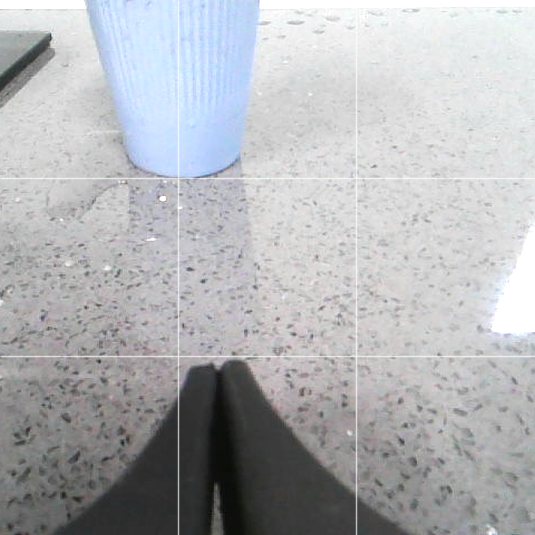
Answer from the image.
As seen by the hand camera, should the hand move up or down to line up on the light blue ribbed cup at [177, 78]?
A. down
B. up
B.
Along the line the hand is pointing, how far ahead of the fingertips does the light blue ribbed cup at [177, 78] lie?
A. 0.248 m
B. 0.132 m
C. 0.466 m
B.
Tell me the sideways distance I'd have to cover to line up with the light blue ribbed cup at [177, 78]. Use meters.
0.016 m to the left
